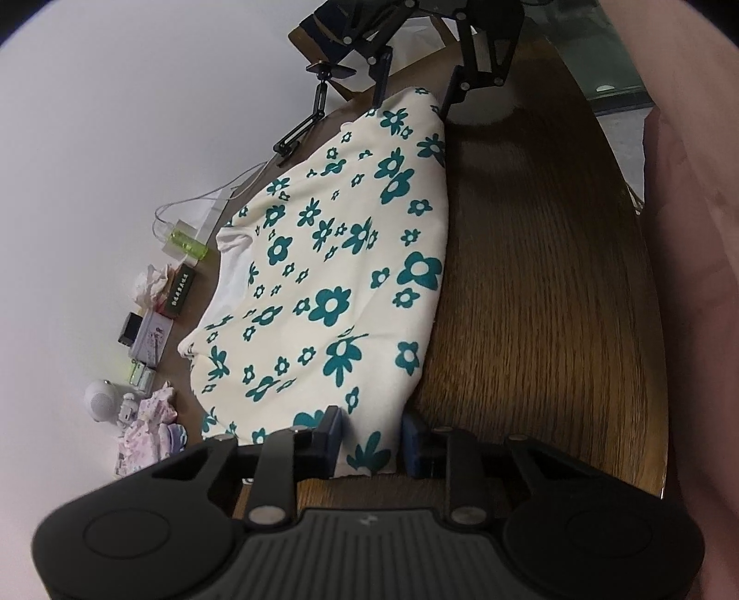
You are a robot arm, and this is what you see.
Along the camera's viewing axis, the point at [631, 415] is 9.0 centimetres out.
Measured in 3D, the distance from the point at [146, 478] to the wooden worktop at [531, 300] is 15.3 centimetres.
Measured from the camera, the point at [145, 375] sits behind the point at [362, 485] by 40.7 centimetres.
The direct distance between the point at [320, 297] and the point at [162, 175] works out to 71.8 centimetres.
